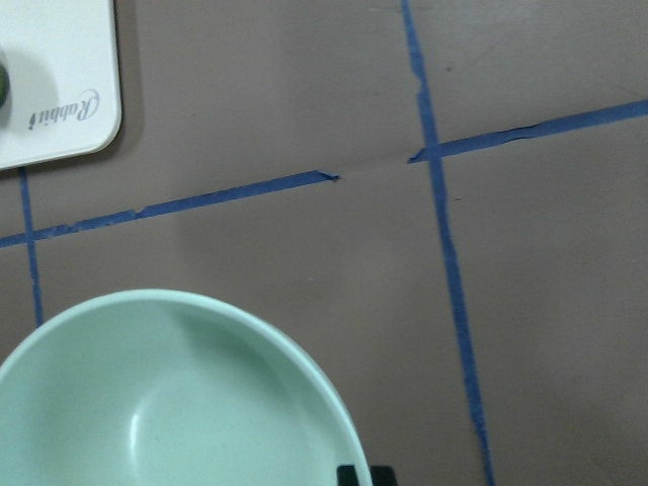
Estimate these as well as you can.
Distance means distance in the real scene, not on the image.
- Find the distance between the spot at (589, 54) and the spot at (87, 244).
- 44.5 cm
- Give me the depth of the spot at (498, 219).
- 33.4 cm
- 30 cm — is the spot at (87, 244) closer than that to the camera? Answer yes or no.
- No
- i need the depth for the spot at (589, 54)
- 31.7 cm
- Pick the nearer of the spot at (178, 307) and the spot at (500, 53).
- The spot at (178, 307)
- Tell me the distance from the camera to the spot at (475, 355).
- 33.8 cm
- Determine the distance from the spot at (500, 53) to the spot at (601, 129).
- 8.7 cm
